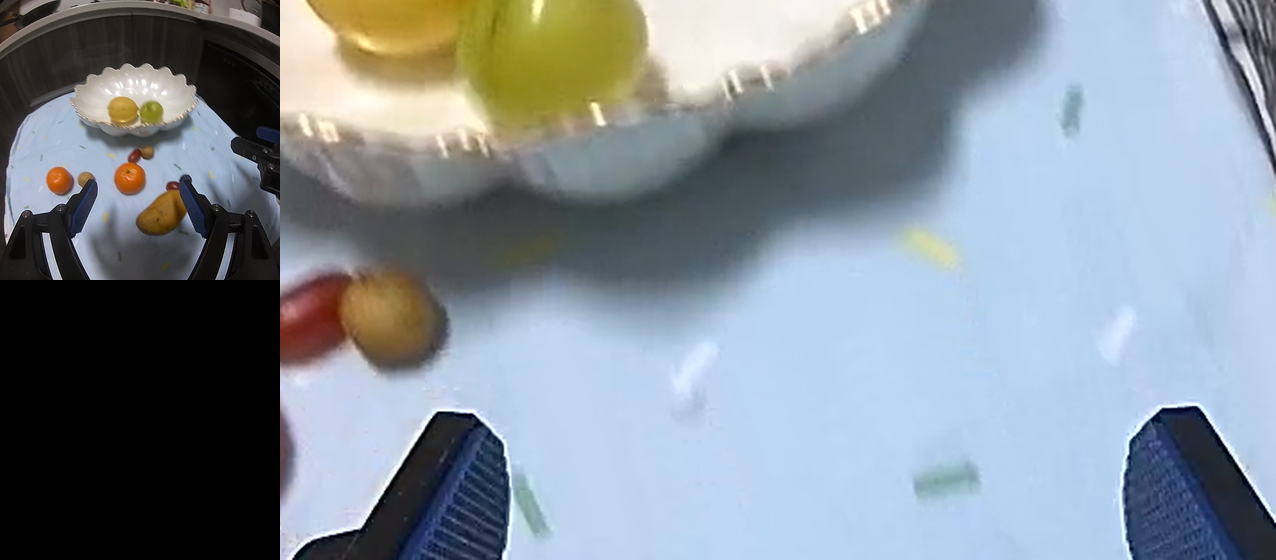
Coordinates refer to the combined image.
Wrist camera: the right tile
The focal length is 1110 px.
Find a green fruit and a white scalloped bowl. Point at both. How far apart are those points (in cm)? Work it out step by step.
Green fruit: at (553, 36), depth ≈ 24.4 cm
White scalloped bowl: at (890, 13), depth ≈ 22.4 cm
Offset in the image plane ≈ 7.4 cm
Depth offset = 24.4 − 22.4 = 2.0 cm
Total distance = √(offset in the image plane² + depth offset²) = √(7.4² + 2.0²) = 7.7 cm
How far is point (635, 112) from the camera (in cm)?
20.8
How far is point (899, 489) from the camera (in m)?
0.221
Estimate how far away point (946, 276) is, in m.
0.256
